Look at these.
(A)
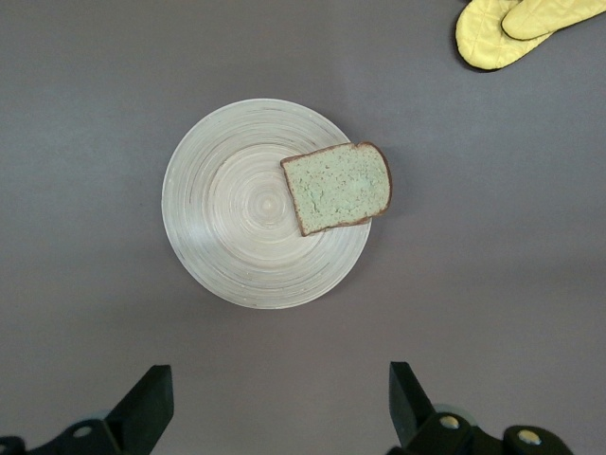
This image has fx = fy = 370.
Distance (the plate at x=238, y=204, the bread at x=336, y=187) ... 15.4 cm
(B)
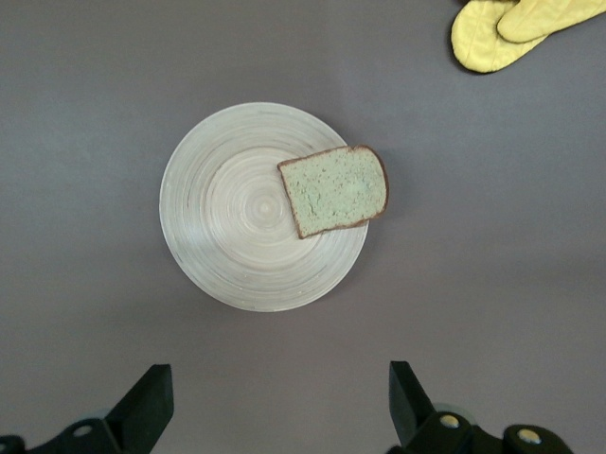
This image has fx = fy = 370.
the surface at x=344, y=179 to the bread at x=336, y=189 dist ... 1.7 cm
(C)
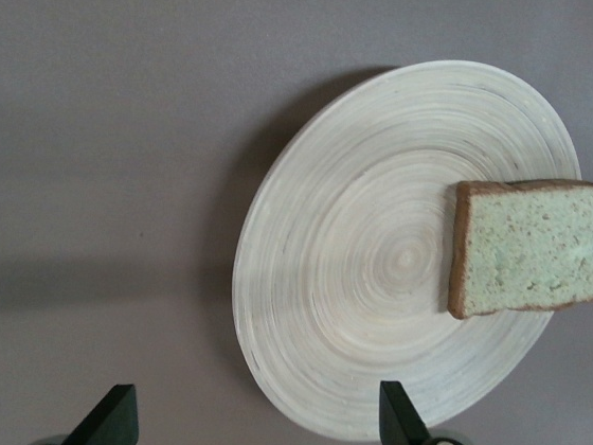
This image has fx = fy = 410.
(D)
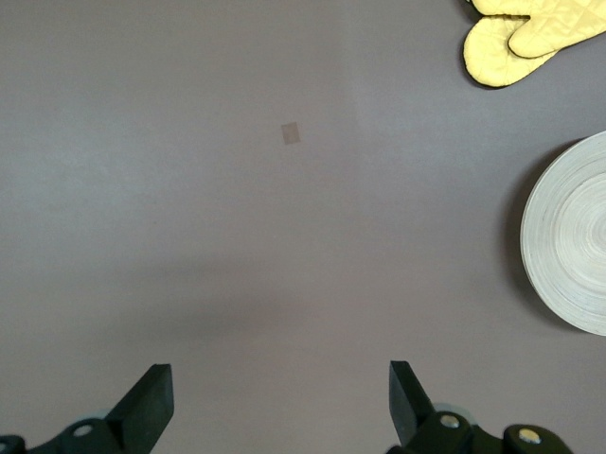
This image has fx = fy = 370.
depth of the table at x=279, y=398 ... 59.4 cm
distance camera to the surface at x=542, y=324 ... 56.2 cm
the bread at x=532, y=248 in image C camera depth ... 32.9 cm
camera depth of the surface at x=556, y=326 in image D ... 56.1 cm
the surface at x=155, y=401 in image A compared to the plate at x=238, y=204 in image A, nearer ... the surface at x=155, y=401 in image A
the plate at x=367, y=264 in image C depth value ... 32.3 cm
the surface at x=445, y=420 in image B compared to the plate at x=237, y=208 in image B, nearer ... the surface at x=445, y=420 in image B
